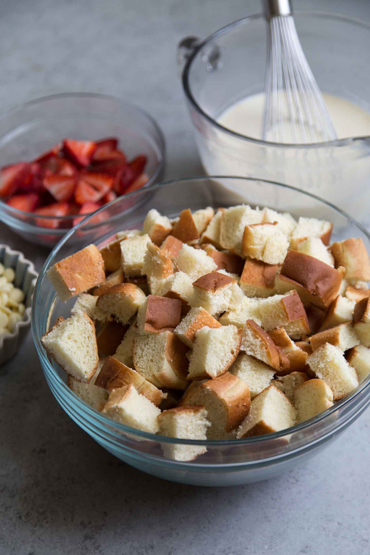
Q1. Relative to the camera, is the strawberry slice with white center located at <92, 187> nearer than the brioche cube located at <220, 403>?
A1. No.

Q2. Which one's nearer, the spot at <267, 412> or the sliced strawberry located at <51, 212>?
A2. spot at <267, 412>

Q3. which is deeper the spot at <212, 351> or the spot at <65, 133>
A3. spot at <65, 133>

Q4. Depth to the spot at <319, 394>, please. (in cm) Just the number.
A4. 49.7

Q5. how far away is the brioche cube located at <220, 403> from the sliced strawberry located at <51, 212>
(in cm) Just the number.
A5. 26.4

